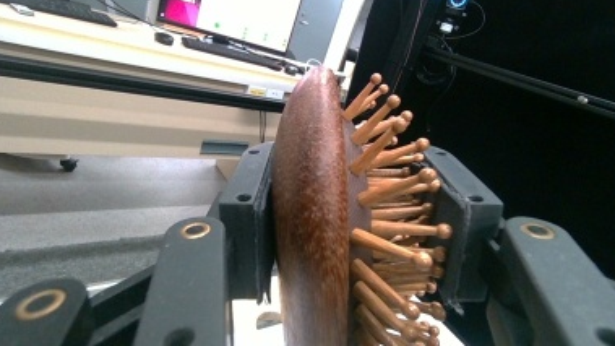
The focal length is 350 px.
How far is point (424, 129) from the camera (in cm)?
149.1
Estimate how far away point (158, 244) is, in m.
1.399
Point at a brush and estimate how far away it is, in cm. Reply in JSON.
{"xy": [317, 224], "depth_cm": 7.4}
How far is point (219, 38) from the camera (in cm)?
162.7
